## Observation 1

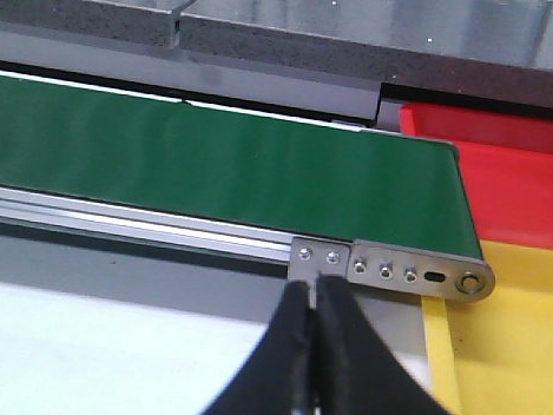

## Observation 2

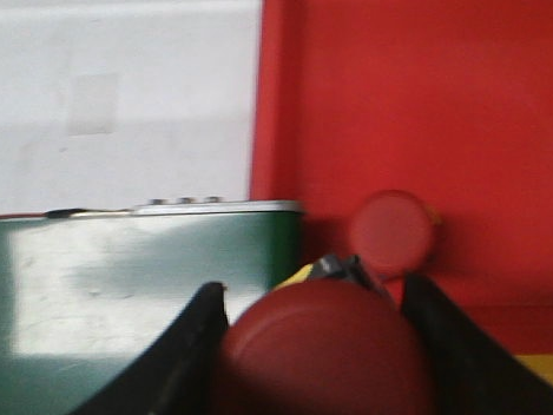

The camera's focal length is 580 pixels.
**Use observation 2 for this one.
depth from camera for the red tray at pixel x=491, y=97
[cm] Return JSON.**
{"estimate_cm": 33.3}

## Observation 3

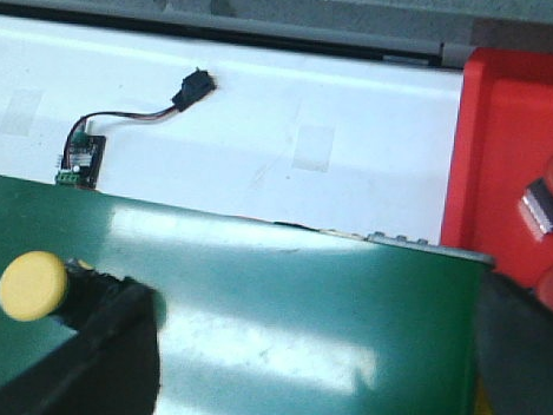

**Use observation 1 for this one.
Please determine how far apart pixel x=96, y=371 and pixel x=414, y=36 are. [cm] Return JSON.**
{"estimate_cm": 46.6}

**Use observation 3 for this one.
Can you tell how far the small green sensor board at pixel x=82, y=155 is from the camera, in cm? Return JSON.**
{"estimate_cm": 51.1}

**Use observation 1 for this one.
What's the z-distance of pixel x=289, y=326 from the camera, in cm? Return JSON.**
{"estimate_cm": 9.4}

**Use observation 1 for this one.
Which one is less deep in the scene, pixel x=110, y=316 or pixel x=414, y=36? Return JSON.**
{"estimate": "pixel x=110, y=316"}

